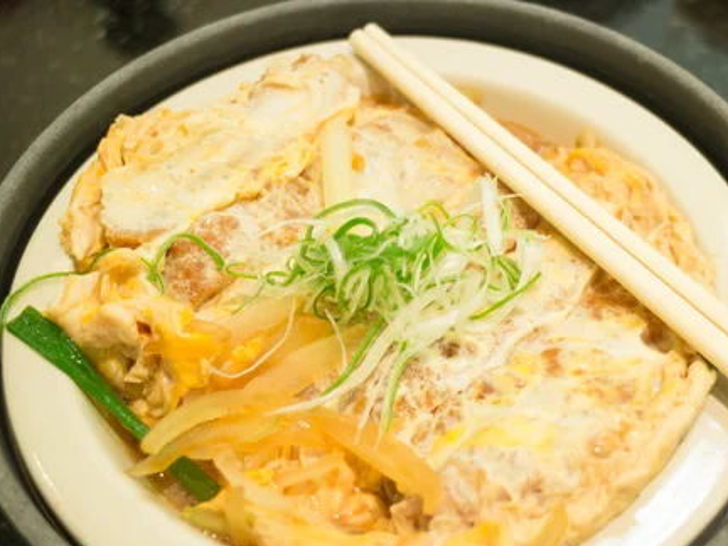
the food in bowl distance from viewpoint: 282 millimeters
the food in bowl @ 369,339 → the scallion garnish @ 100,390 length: 66 millimeters
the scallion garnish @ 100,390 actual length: 64 millimeters
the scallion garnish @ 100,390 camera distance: 282 millimeters
